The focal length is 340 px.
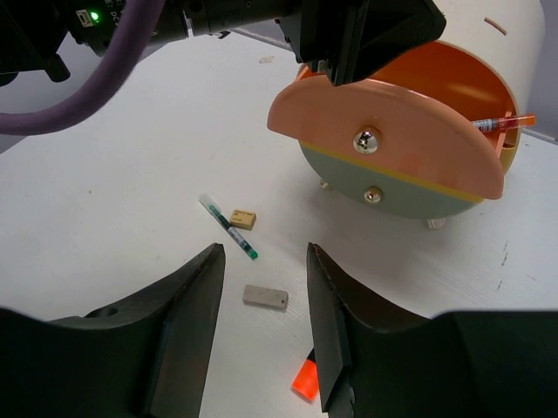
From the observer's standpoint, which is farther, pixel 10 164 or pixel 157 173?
pixel 10 164

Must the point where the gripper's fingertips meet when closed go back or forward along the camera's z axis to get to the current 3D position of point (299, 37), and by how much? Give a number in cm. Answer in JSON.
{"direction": "forward", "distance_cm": 2.9}

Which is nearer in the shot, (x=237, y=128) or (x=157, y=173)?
(x=157, y=173)

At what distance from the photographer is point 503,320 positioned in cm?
3.3

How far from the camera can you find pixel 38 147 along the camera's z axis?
662mm

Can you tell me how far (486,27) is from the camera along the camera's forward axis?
11.03 inches

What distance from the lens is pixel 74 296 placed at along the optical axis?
0.466 m

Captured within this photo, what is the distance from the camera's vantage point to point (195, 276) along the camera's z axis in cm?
10.5

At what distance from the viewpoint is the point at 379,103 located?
25.1cm

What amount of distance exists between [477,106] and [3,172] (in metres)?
0.770

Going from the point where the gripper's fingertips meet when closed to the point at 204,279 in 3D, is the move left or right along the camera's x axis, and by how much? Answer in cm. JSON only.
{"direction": "left", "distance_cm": 1.8}

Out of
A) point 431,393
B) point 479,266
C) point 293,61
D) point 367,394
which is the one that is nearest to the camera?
point 431,393

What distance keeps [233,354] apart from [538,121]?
57.6cm

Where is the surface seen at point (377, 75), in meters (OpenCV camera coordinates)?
(0.100, -0.142, 0.348)

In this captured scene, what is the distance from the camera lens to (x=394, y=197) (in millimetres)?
417

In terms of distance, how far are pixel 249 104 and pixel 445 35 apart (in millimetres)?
431

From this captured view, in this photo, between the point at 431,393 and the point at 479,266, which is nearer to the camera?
the point at 431,393

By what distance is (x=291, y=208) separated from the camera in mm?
501

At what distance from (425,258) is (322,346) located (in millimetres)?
371

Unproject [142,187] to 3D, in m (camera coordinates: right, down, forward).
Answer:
(-0.226, -0.044, 0.564)

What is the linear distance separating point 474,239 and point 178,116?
1.790 feet

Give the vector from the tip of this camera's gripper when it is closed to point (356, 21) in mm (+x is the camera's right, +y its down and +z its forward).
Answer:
(43, -110, 14)

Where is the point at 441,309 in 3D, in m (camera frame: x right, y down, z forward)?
(0.188, 0.111, 0.393)

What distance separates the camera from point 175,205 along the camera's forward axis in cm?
53.4

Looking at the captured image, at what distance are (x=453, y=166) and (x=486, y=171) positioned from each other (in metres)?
0.022

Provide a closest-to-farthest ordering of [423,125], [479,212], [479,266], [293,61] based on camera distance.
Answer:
1. [423,125]
2. [479,266]
3. [479,212]
4. [293,61]

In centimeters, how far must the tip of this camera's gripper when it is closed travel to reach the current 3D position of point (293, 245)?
31.9
